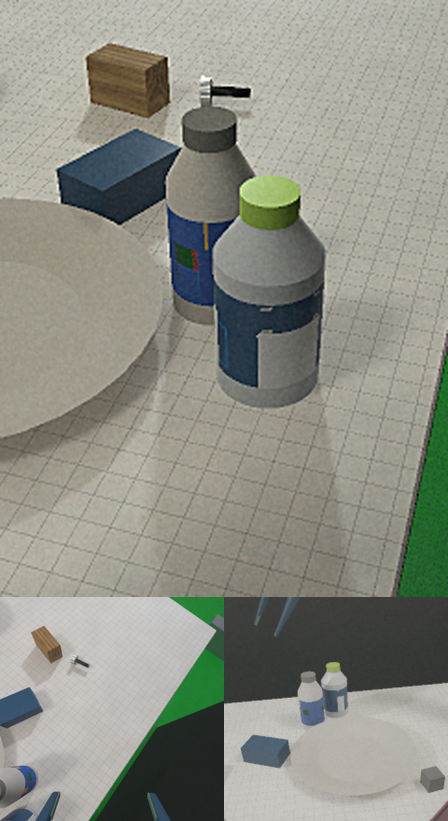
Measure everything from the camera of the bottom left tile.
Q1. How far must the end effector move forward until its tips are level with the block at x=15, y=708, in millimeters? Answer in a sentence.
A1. Along the tool axis, the block at x=15, y=708 sits beyond the tool tip by 184 millimeters.

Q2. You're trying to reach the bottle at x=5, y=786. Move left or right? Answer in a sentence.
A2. With respect to the fingers, the bottle at x=5, y=786 is located on the left.

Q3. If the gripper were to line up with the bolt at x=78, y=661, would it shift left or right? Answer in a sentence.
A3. To reach the bolt at x=78, y=661, the hand has to go left.

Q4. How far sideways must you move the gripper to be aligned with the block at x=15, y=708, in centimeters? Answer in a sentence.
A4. Relative to the jaws, the side-to-side position of the block at x=15, y=708 is 17.0 centimeters to the left.

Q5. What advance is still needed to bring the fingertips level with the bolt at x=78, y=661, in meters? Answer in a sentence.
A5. To be level with the bolt at x=78, y=661, the gripper must still advance 0.279 meters.

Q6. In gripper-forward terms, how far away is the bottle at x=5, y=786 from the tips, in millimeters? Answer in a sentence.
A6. The approach-axis offset between the TCP and the bottle at x=5, y=786 is 53 millimeters.

